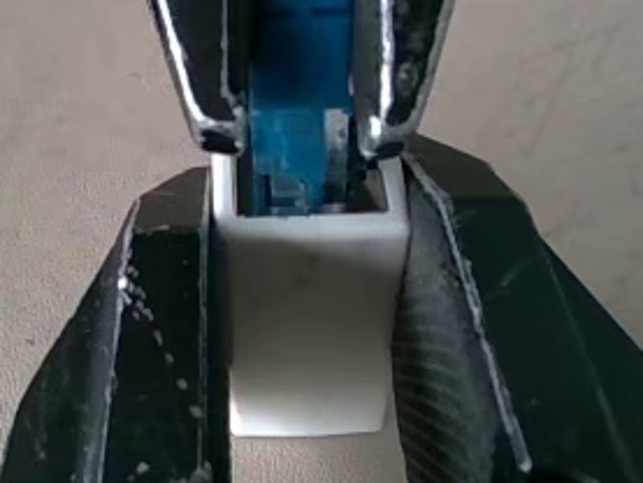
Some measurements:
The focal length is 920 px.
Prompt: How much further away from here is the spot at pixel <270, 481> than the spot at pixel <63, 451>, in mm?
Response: About 35 mm

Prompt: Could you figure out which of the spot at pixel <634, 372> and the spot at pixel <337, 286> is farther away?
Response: The spot at pixel <337, 286>

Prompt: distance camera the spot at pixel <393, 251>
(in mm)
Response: About 86 mm

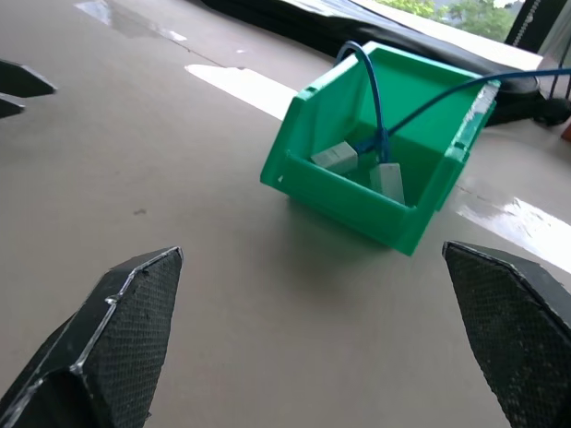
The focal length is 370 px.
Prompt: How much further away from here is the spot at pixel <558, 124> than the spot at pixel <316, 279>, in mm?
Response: About 213 mm

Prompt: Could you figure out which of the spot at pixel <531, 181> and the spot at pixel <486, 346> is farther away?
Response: The spot at pixel <531, 181>

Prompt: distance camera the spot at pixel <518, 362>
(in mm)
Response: About 71 mm

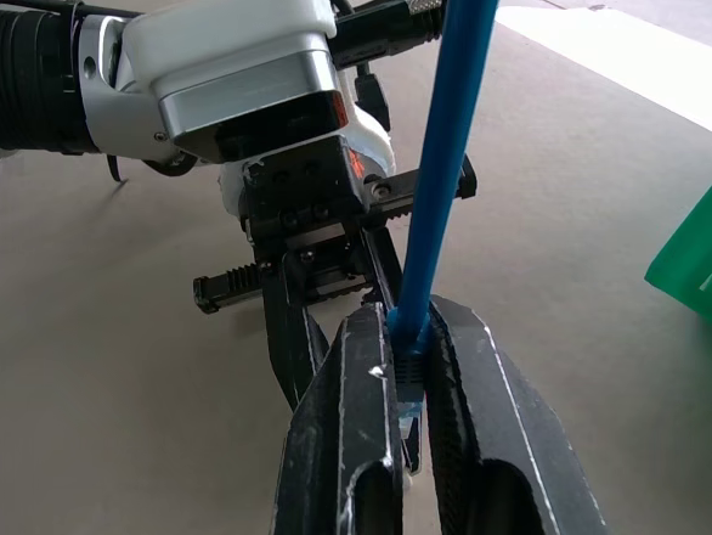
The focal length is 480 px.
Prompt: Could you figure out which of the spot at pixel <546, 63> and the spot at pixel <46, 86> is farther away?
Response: The spot at pixel <546, 63>

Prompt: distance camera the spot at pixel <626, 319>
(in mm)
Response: About 173 mm

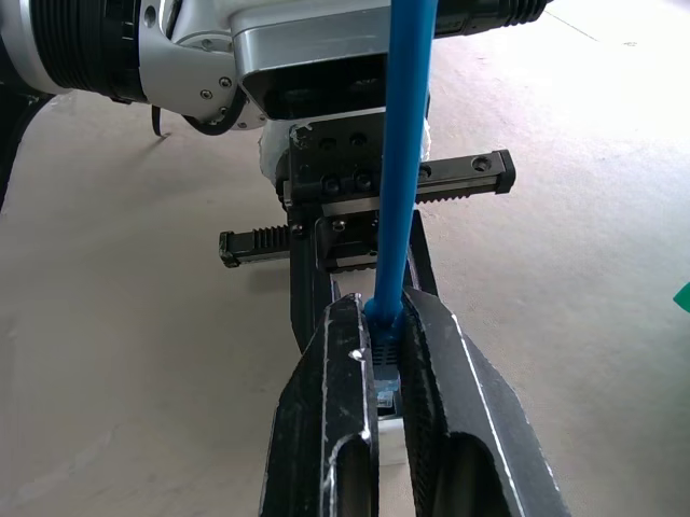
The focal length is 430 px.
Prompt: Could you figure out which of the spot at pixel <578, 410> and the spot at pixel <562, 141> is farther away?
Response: The spot at pixel <562, 141>

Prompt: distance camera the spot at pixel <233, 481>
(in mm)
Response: About 139 mm

